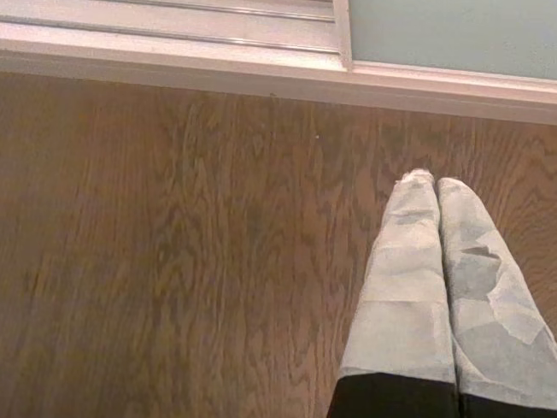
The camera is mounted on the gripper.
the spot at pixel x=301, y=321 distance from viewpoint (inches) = 25.4
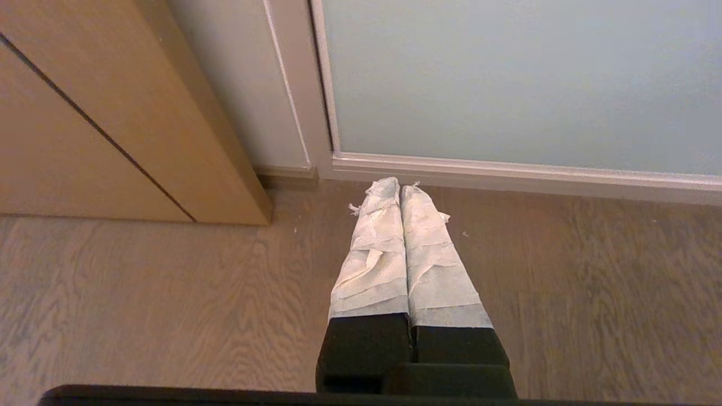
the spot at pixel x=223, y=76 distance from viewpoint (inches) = 20.9
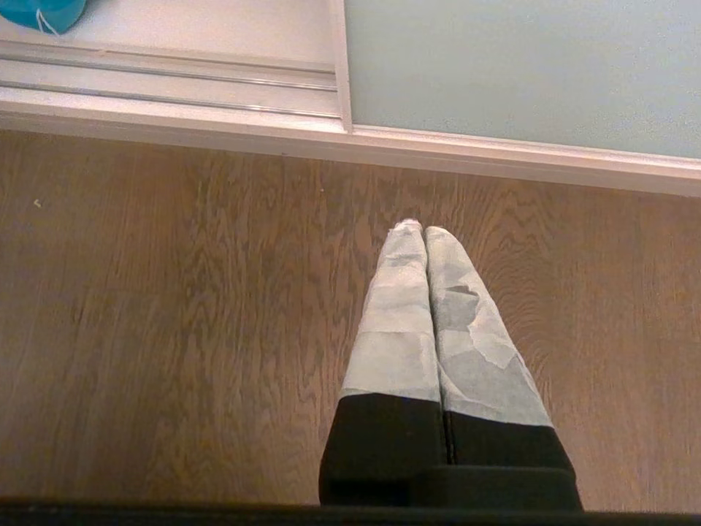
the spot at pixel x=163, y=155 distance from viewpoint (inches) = 27.9
